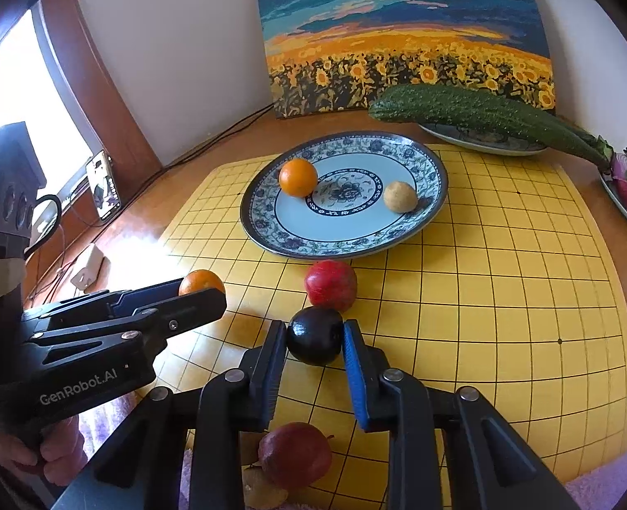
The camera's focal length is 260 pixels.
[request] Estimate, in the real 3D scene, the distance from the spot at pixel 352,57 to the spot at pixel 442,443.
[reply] Roughly 46.1 centimeters
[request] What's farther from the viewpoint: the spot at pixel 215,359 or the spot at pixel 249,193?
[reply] The spot at pixel 249,193
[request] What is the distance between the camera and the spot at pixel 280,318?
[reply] Roughly 15.6 centimeters
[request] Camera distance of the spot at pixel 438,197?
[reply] Roughly 16.0 centimeters
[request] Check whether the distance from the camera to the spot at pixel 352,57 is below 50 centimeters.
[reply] Yes
